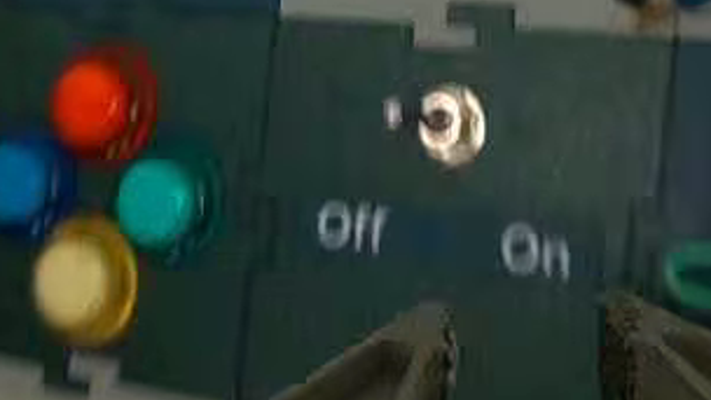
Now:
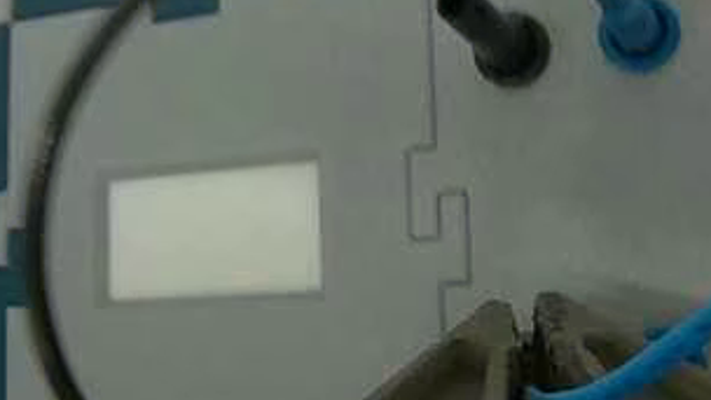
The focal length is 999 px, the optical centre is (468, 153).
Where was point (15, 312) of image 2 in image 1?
out of view
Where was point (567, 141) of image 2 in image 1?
out of view
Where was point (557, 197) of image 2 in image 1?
out of view
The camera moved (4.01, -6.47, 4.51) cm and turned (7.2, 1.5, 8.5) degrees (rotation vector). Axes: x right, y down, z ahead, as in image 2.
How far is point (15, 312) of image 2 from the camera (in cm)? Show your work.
Same point in image 1: out of view, so can't triangulate
Estimated depth ≈ 21.0 cm
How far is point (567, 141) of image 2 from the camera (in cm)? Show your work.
Same point in image 1: out of view, so can't triangulate
Estimated depth ≈ 17.6 cm
